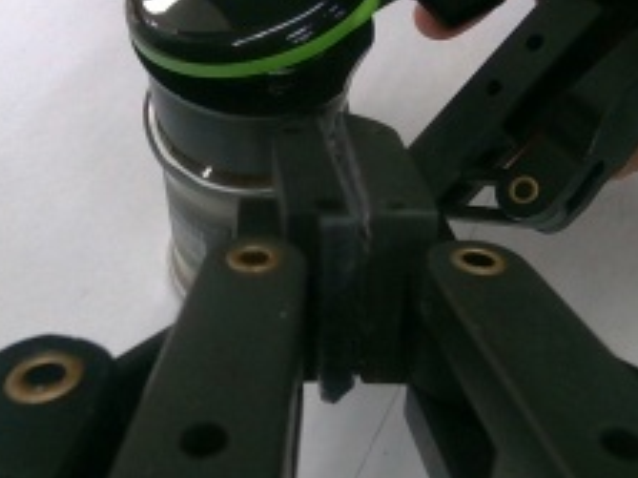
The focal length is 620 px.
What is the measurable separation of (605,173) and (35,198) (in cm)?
16.3

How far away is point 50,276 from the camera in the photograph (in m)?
0.183

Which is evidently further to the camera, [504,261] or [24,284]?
[24,284]

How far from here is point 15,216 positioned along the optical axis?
19.0 cm

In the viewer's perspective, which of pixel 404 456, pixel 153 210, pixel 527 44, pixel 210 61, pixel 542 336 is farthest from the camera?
pixel 153 210

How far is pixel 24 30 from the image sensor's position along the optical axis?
0.223 meters

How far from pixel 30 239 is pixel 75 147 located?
0.036 m

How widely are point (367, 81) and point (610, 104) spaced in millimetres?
144

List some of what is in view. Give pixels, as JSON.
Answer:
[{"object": "small glass jar", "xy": [210, 198]}]

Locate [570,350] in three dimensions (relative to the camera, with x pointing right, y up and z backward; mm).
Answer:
(26, -11, -65)

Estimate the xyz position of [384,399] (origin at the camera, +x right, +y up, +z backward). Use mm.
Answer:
(19, -46, -180)

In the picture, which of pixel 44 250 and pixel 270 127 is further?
pixel 44 250

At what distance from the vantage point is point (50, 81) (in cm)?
21.4

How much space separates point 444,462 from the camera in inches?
3.16

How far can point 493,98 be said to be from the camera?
0.367ft

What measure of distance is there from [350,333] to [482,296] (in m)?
0.024

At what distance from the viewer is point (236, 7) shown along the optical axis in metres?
0.091

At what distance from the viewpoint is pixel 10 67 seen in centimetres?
21.5
